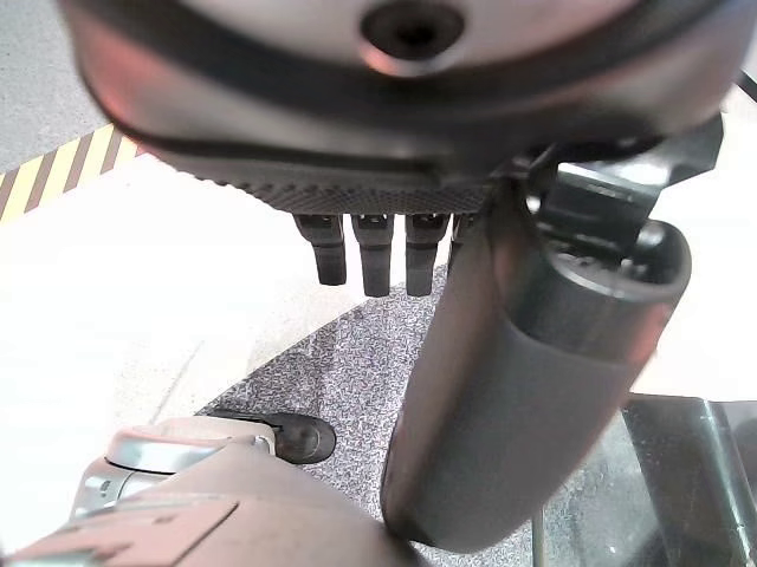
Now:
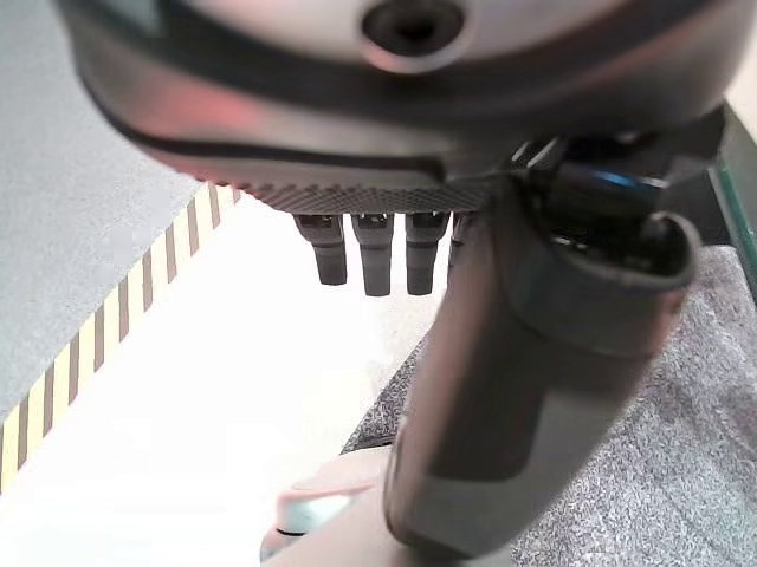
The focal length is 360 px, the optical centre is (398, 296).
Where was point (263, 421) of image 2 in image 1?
[117, 364]
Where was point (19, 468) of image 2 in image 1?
out of view
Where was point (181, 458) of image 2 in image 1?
[9, 377]
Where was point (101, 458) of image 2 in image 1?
out of view
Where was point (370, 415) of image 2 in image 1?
[235, 389]
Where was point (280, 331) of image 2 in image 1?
[170, 281]
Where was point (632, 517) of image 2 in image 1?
hidden
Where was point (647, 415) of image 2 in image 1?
hidden
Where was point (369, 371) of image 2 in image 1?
[249, 347]
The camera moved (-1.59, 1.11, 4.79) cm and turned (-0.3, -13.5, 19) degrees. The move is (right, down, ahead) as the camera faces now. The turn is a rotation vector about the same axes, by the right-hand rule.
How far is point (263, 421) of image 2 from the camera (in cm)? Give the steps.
Same point in image 1: (117, 364)
Lens distortion: small
Corrected for the turn = (117, 364) rotated by (0.3, 13.5, -19) degrees = (264, 417)
Shift in y = 417 - 421 = -4 px, too small to triangulate
Depth by eye: about 56.7 cm
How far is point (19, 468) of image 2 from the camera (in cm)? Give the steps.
Same point in image 1: out of view, so can't triangulate
Depth by eye: about 56.4 cm
